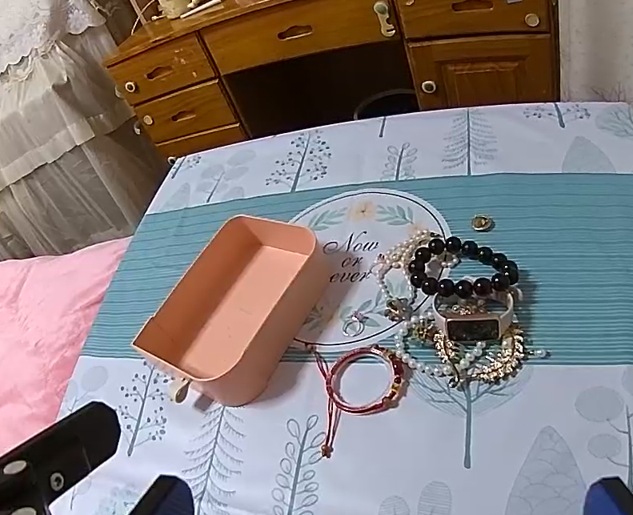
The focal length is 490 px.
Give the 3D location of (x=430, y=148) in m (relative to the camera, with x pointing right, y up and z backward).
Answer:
(0.130, 0.131, -0.560)

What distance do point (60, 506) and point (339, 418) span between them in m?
0.318

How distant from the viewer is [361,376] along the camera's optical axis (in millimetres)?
390

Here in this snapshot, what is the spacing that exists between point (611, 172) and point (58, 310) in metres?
0.919

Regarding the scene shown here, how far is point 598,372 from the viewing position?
0.317 metres

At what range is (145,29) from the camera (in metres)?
1.336

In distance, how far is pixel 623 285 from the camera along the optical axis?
1.168ft

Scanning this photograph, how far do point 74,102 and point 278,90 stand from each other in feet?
2.092

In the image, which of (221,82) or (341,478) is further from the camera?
(221,82)

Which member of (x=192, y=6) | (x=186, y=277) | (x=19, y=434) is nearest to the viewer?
(x=186, y=277)

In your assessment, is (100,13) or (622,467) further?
(100,13)

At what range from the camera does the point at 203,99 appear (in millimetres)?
1316

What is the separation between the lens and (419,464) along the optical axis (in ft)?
1.060

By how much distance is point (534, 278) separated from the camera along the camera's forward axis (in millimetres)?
393

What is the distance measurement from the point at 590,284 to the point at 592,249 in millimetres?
42

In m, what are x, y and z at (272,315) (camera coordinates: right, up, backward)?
(-0.037, -0.049, -0.411)

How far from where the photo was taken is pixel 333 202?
21.66 inches

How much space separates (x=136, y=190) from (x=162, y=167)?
0.131 metres

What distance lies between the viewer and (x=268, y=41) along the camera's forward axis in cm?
114.0

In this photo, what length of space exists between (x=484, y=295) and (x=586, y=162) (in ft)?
0.750

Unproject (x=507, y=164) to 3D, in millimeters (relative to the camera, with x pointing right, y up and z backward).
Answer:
(204, 107, -500)

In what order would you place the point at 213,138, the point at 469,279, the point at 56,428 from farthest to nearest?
the point at 213,138, the point at 469,279, the point at 56,428

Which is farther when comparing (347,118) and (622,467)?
(347,118)
